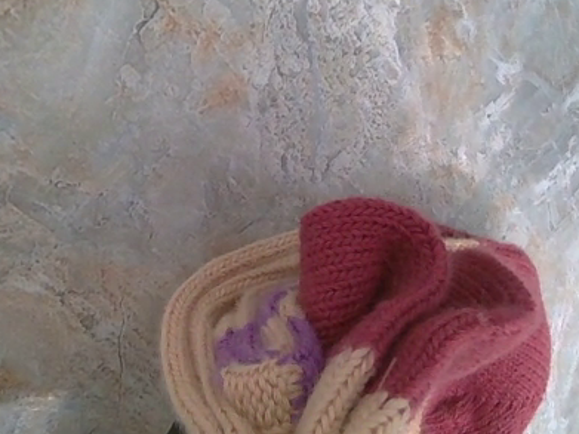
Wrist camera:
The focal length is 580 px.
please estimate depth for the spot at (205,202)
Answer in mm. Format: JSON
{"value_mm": 99}
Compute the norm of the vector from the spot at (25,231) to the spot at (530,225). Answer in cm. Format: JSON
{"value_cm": 13}
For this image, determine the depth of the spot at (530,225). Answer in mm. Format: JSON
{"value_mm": 159}
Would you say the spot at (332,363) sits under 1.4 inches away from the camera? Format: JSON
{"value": false}
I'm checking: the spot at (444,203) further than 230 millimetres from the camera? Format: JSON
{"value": false}
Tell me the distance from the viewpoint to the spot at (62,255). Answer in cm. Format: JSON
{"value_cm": 9}
